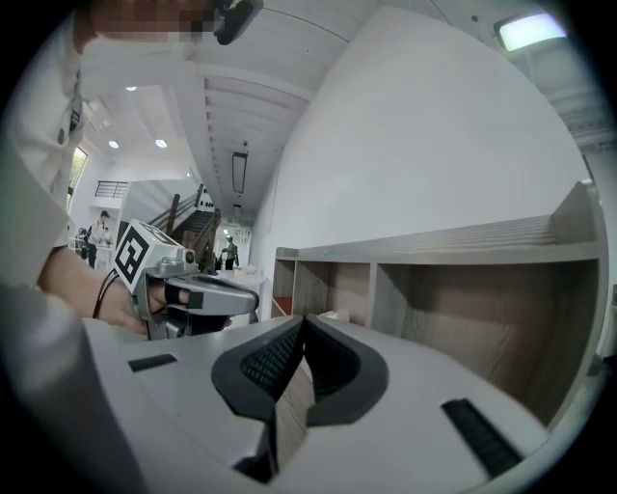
- more distant of pixel (415, 193) / pixel (184, 227): pixel (184, 227)
- pixel (236, 165) depth: 1.83 m
- depth to pixel (205, 237): 3.22 m
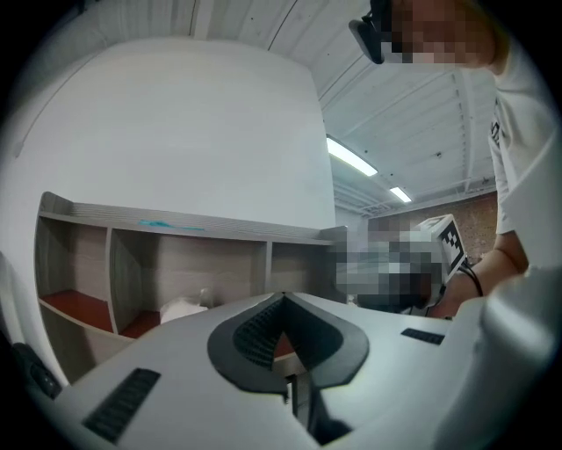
- more distant of pixel (387, 149) / pixel (186, 194): pixel (387, 149)
- pixel (312, 199) depth: 0.51 m
- depth to pixel (232, 213): 0.37 m
